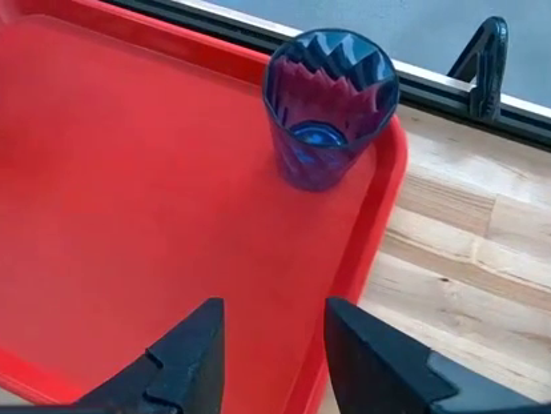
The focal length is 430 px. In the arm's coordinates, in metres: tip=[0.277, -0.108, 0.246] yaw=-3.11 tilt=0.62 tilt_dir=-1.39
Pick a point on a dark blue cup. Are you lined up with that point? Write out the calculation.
Dark blue cup: pixel (328, 108)
Going straight down, the gripper lands at: (285, 342)
Gap right in the image ≈ 0.041 m
Gap up in the image ≈ 0.188 m
Image right, in the arm's axes = (cos(yaw), sin(yaw)) = (cos(-3.11), sin(-3.11)) = (-1.000, -0.032)
Image up, in the arm's axes = (-sin(yaw), cos(yaw)) = (0.032, -1.000)
Move = gap right * image right + gap up * image up = 0.041 * (-1.000, -0.032) + 0.188 * (0.032, -1.000) = (-0.035, -0.189) m
Goal = tip + move = (0.277, -0.108) + (-0.035, -0.189) = (0.242, -0.297) m
Distance to move = sqrt((-0.035)^2 + (-0.189)^2) = 0.192 m
Lined up (within 0.02 m)? 0.192 >= 0.02, so no
